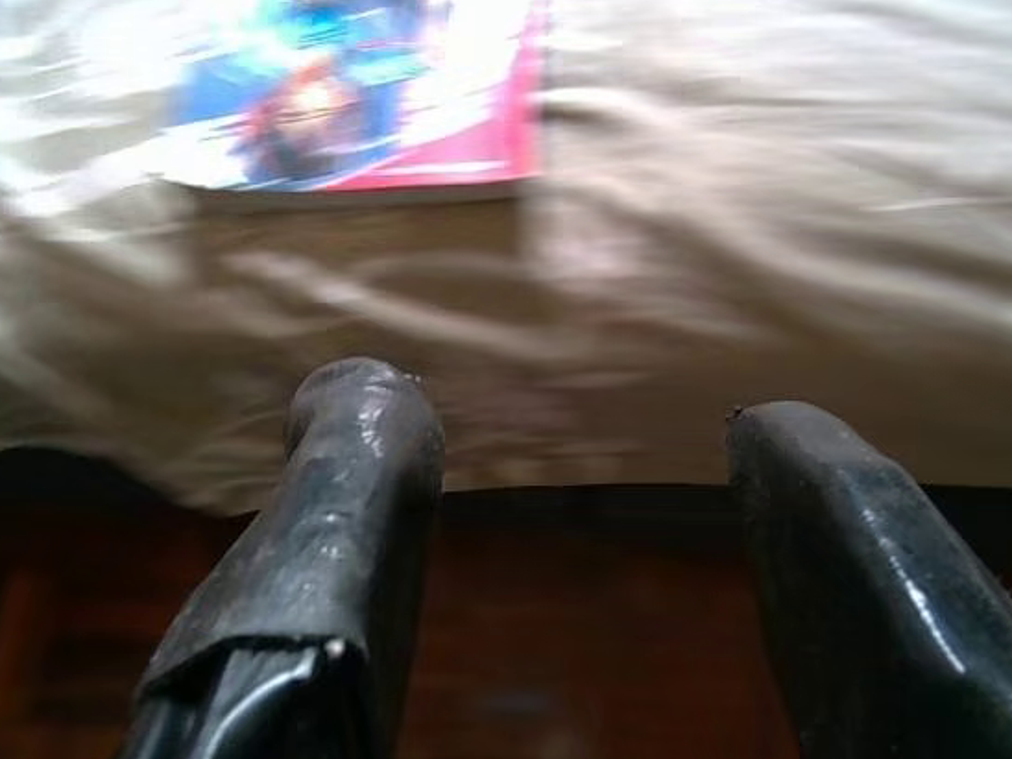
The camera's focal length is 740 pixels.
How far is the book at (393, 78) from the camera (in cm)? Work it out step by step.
Physical span ≈ 14.1 cm
Edge pixels: (183, 78), (538, 78)
Span in pixels = 538 - 183 = 355 px
Depth = focal length · physical span / span in pixels = 740 · 14.1 / 355 = 29.4 cm
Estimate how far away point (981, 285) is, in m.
0.30
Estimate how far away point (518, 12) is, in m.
0.31
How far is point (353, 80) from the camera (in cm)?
29.1
